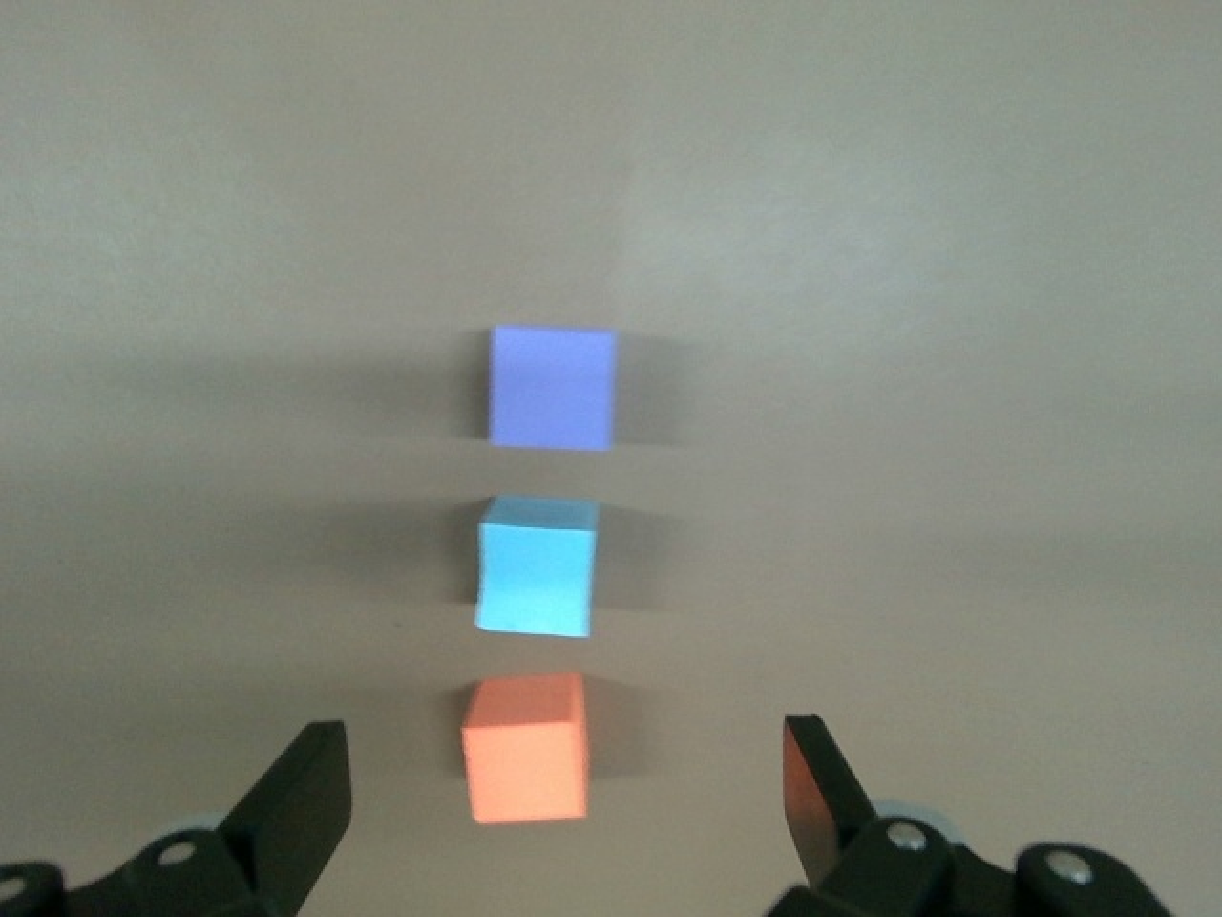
Prompt: Is the cube at column 554, row 373 narrow enough for the fingers, given they open to 3.8 inches?
Response: Yep

Prompt: Can you tell me if the orange block at column 524, row 726 is too wide for a gripper that opens to 6 inches?
Response: Nope

Prompt: To get the cube at column 554, row 373 to the blue block at column 537, row 539, which way does it have to go in the frame: down or up?
Response: down

Prompt: Based on the photo, is the blue block at column 537, row 539 too wide to grip with fingers that open to 1 inch?
Response: Yep

Prompt: To drag the orange block at column 524, row 726 across to the blue block at column 537, row 539, does it go up or down in the image?
Response: up

